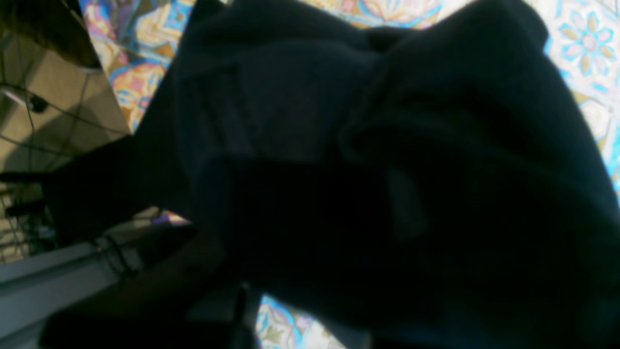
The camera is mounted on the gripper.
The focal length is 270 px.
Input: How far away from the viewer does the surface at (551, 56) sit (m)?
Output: ~0.216 metres
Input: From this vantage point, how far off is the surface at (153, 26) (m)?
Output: ~0.234 metres
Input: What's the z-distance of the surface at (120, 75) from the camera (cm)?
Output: ~23.7 centimetres
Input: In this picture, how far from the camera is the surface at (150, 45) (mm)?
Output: ~234 millimetres
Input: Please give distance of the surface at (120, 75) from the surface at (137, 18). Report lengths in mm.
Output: ~53 millimetres
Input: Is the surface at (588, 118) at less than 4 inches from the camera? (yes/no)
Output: no
